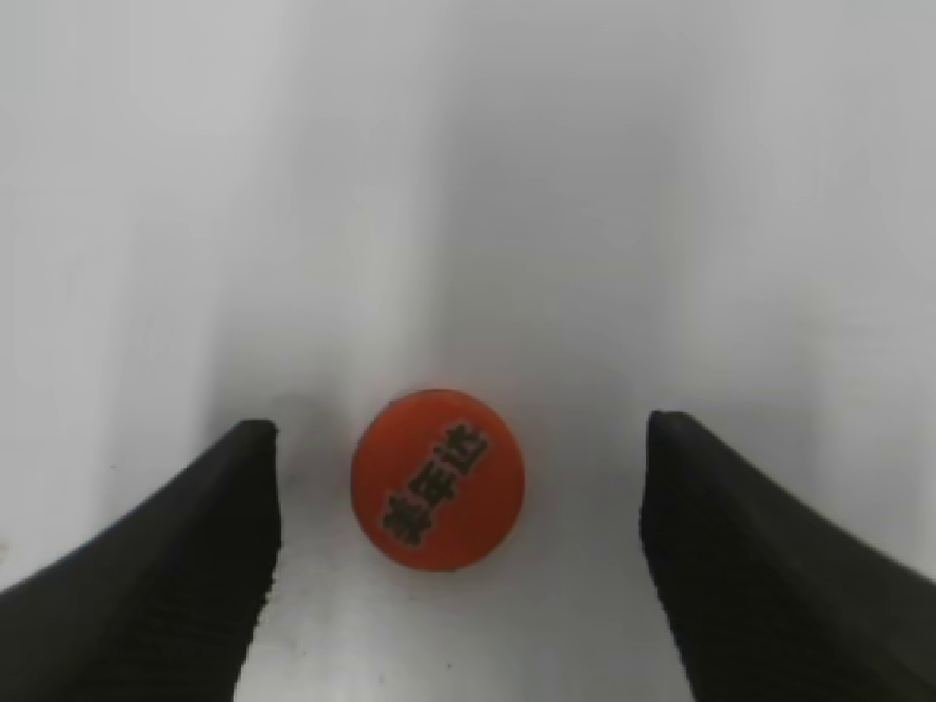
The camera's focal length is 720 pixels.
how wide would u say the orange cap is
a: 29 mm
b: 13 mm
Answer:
a
